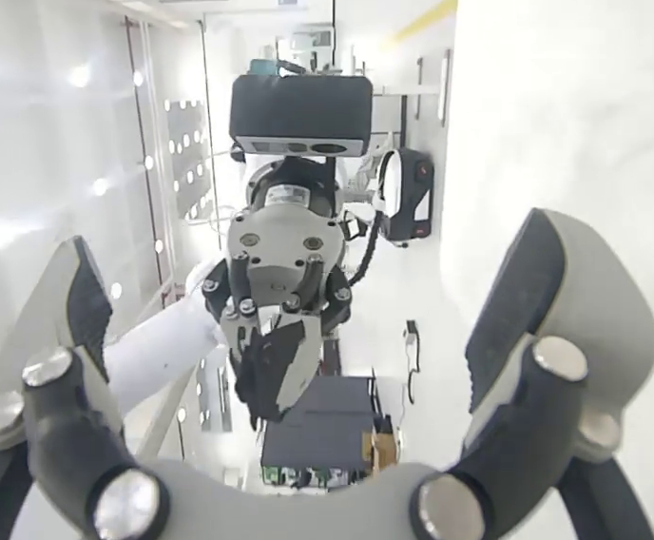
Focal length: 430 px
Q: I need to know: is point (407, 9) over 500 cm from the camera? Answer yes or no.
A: No
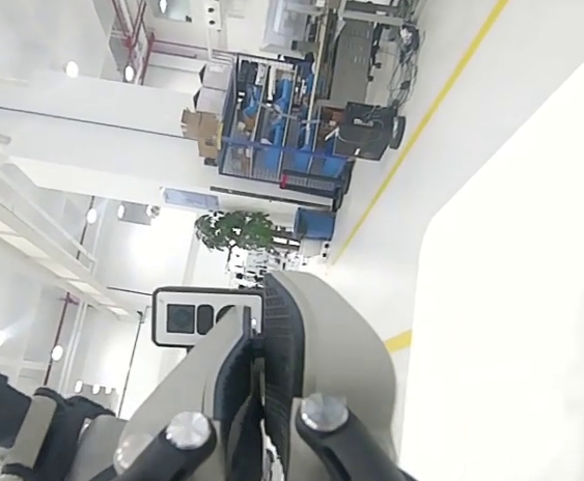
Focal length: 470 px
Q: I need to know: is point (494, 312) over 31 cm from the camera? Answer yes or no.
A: Yes
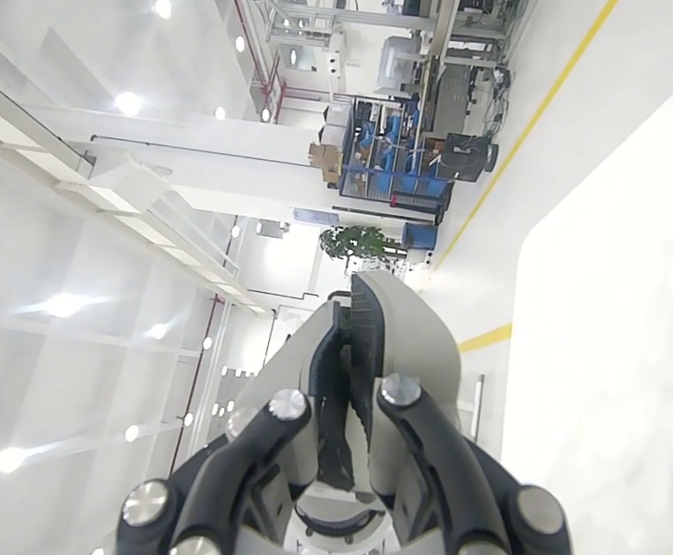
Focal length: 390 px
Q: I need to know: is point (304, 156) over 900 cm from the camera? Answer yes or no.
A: No
